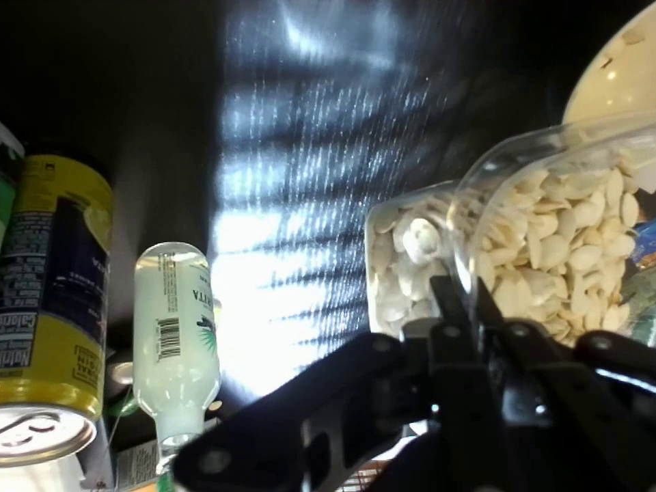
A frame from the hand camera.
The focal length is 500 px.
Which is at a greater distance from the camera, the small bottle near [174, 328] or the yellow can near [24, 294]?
the small bottle
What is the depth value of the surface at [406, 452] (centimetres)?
about 8.9 centimetres
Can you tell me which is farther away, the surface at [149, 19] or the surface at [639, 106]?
the surface at [639, 106]
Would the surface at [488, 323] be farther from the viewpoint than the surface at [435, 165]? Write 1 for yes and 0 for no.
0
